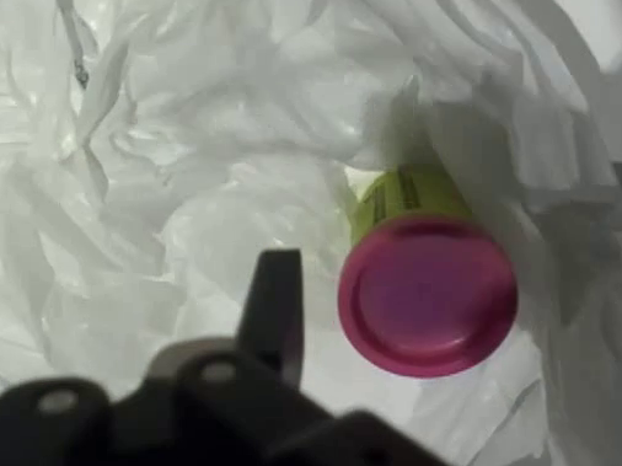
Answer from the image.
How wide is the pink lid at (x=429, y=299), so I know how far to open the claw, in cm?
5 cm

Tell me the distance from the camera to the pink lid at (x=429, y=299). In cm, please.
26 cm

